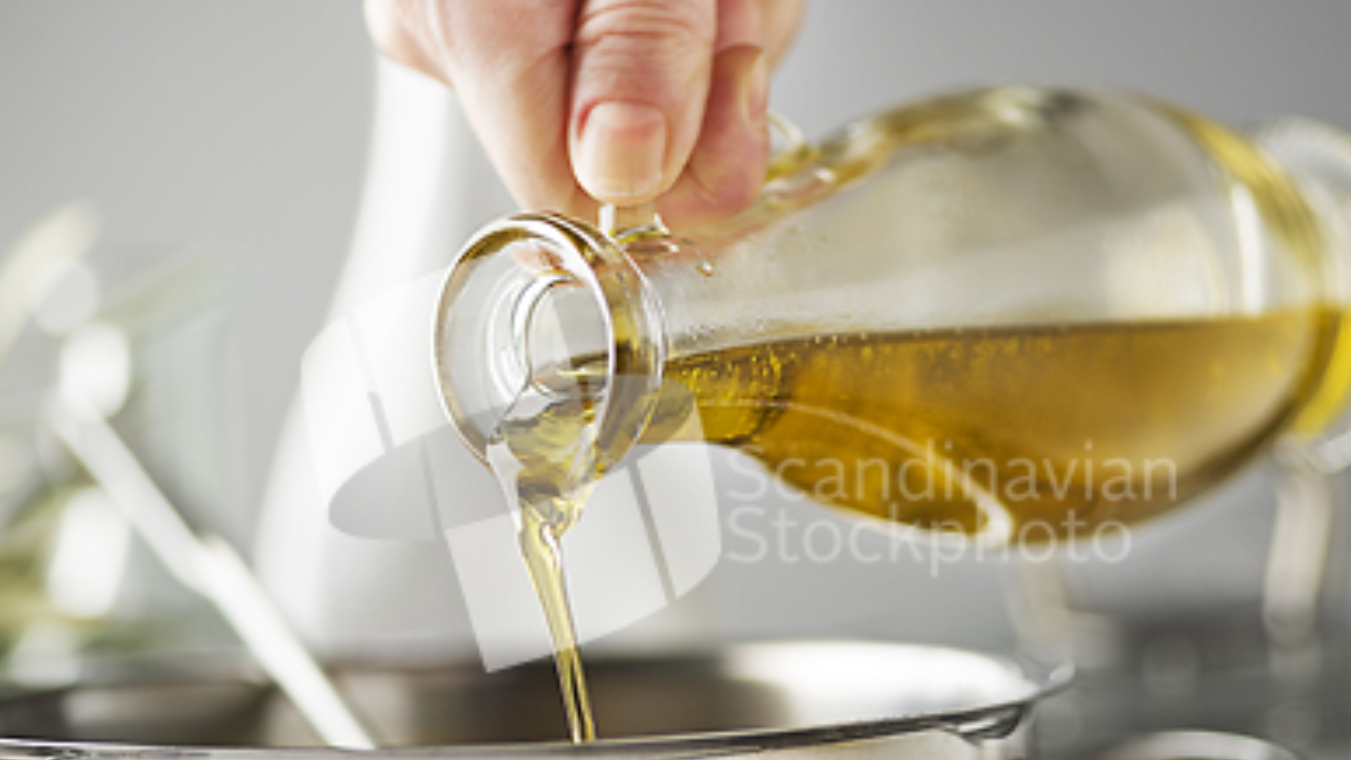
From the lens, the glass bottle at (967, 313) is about 46.9 cm away.
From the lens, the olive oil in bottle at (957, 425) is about 47.6 cm away.
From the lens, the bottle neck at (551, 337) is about 40.9 cm away.
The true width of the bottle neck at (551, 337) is 3.8 cm.
